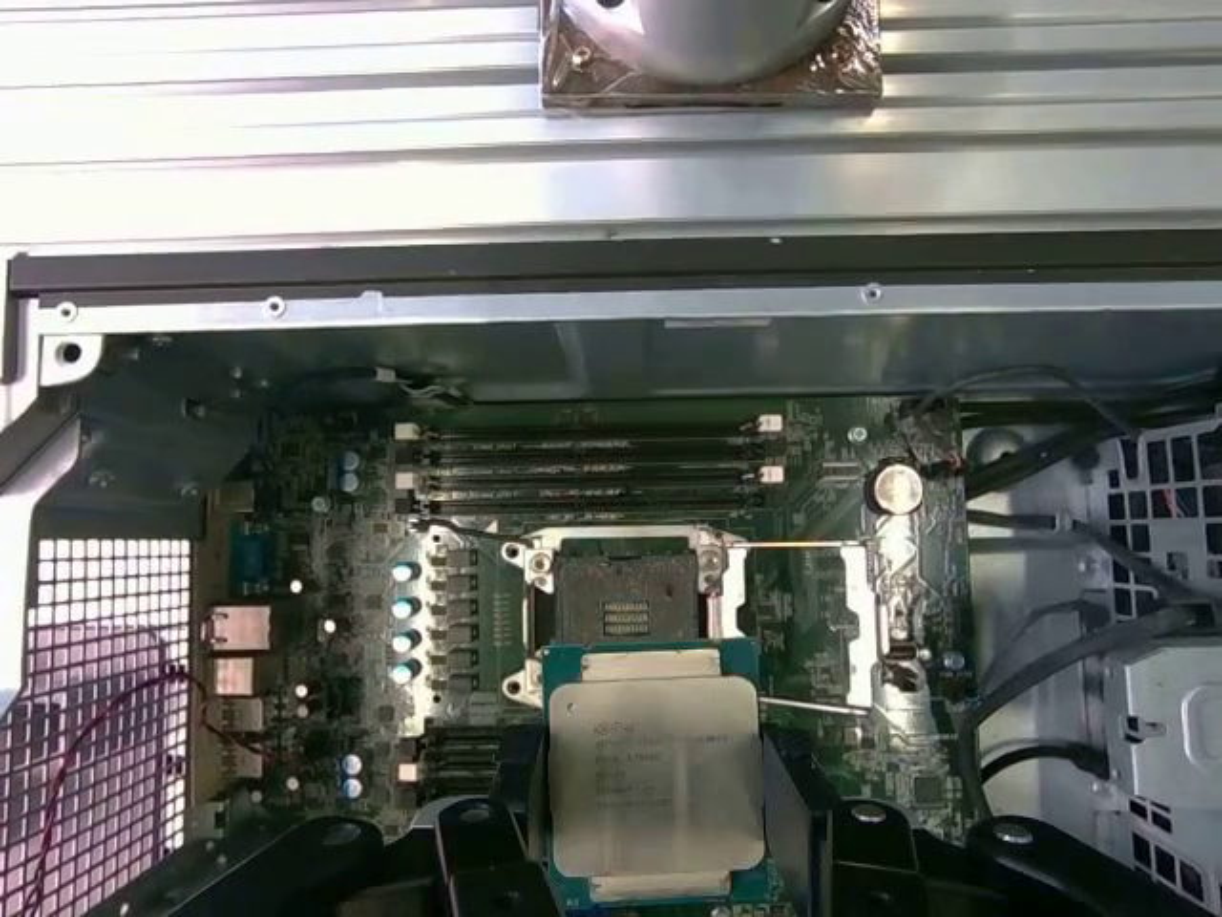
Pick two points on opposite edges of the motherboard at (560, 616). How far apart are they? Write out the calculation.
Physical size ≈ 30.1 cm
Opposite edges: (211, 615), (970, 618)
Size in pixels = √((970 - 211)² + (618 - 615)²) = 759 px
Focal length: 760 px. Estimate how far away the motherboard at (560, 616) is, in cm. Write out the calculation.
Depth = focal length · physical size / size in pixels = 760 · 30.1 / 759 = 30.1 cm
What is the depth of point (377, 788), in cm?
30.9
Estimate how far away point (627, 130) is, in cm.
35.2
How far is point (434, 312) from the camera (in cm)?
17.5
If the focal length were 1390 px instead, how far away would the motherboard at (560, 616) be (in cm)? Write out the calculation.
Depth = focal length · physical size / size in pixels = 1390 · 30.1 / 759 = 55.1 cm
